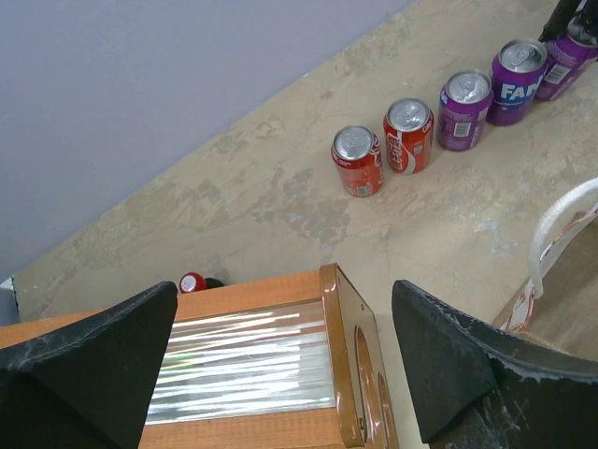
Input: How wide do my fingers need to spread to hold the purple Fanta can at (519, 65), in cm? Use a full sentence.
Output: Side to side, the width of the purple Fanta can at (519, 65) is about 5.7 centimeters.
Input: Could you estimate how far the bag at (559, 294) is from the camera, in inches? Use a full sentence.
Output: The z-distance from the camera to the bag at (559, 294) is 17.7 inches.
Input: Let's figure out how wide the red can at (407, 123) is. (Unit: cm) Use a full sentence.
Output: The red can at (407, 123) is roughly 6.0 centimeters across.
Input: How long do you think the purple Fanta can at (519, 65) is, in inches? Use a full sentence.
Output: Judging from the image, the purple Fanta can at (519, 65) is about 4.4 inches long.
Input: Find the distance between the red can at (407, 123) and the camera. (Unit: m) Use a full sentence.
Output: The red can at (407, 123) is at a depth of 0.462 meters.
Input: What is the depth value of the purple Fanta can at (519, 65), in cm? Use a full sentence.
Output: The estimated depth of the purple Fanta can at (519, 65) from the camera is 44.9 centimeters.
